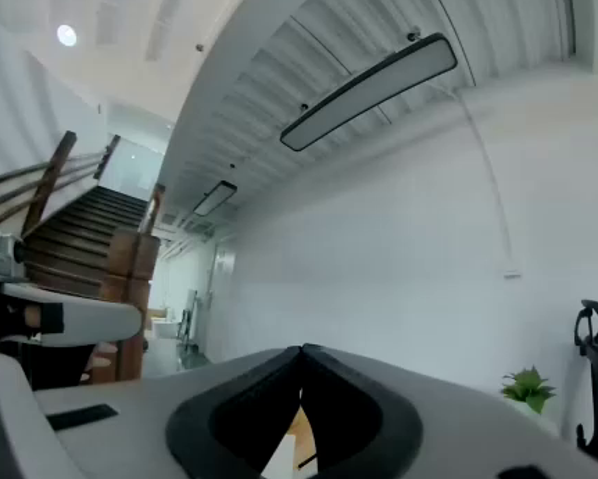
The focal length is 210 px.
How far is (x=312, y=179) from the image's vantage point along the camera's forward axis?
7.289ft

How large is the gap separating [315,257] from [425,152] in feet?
4.03

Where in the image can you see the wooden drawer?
[296, 432]

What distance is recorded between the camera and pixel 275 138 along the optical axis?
197.7 centimetres

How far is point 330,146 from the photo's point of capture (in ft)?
6.63

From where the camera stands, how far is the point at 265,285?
7.729 ft

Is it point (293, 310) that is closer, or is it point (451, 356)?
point (451, 356)

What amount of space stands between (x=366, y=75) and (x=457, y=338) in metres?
1.46

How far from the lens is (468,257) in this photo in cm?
94.5

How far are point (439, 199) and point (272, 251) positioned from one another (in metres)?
1.79

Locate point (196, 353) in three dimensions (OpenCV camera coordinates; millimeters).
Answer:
(-1951, 2160, 3467)

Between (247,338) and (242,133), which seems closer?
(242,133)

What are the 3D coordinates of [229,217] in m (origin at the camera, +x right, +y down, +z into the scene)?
(-1.276, -0.408, 3.734)

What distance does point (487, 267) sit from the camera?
854 mm

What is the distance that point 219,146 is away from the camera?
2.13 m

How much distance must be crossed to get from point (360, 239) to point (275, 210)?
1.40 metres

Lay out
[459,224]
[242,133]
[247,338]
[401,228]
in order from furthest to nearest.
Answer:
[247,338]
[242,133]
[401,228]
[459,224]

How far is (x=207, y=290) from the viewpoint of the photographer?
381.2 centimetres
